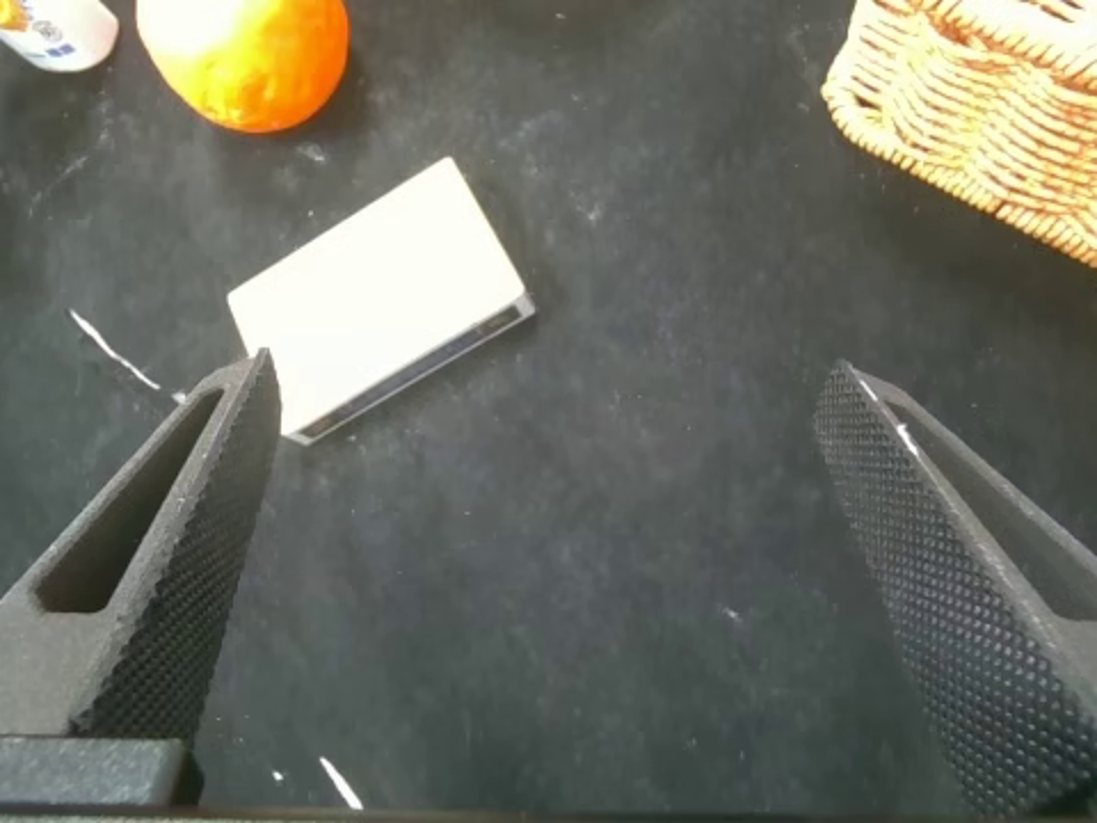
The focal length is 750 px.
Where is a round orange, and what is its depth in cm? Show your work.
Position in the image: (247, 53)
Edge pixels: (156, 66), (343, 66)
Apparent span = 343 − 156 = 187 px
Real span ≈ 6.7 cm
Depth = focal length × real span / apparent span = 750 × 6.7 / 187 = 26.9 cm
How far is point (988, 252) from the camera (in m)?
0.219
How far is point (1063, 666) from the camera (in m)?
0.069
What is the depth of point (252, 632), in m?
0.258
